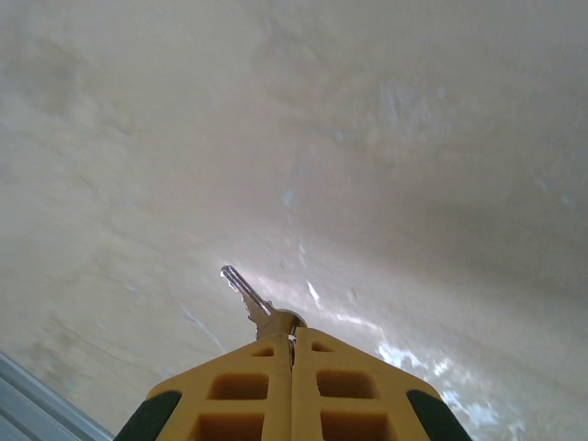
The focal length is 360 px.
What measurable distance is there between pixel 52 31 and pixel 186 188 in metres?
0.131

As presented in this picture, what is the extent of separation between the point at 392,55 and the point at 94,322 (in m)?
0.220

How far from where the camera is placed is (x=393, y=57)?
141mm

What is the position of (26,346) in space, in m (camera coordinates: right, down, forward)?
(-0.184, 0.089, 0.248)

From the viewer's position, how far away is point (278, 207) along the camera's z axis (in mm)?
166

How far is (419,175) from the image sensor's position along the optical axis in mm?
141

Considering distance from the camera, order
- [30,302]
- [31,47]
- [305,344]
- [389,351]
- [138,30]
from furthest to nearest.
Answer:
[30,302], [31,47], [138,30], [389,351], [305,344]

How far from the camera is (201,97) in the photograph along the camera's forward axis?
0.577 ft

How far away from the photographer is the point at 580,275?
12.4cm

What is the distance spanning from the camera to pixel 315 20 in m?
0.151

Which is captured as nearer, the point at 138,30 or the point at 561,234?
the point at 561,234

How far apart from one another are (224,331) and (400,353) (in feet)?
0.282

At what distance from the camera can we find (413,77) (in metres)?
0.139

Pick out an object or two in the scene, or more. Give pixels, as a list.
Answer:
- silver key (246, 296)

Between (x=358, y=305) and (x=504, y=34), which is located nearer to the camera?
(x=504, y=34)

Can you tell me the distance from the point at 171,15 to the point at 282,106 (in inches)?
3.06

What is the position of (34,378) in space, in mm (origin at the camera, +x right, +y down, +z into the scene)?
(-178, 111, 248)

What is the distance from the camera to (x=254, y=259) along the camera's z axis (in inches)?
6.80
